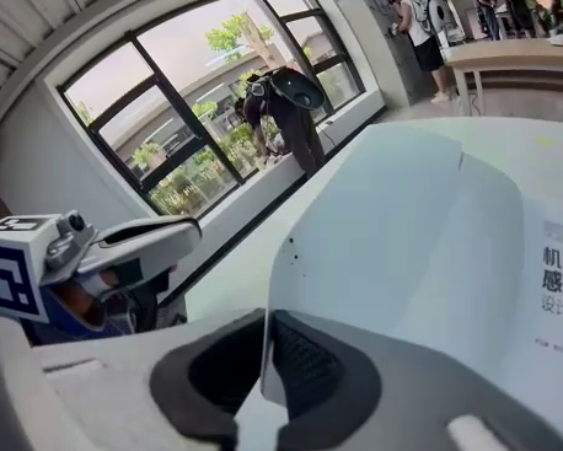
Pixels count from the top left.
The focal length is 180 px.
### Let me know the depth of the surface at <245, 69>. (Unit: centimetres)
179.5 cm

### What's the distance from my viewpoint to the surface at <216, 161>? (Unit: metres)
1.975 m

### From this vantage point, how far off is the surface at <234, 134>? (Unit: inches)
78.6 in

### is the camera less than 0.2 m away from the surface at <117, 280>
yes

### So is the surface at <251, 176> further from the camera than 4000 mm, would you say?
no

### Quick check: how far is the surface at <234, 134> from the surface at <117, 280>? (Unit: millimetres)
2233 mm

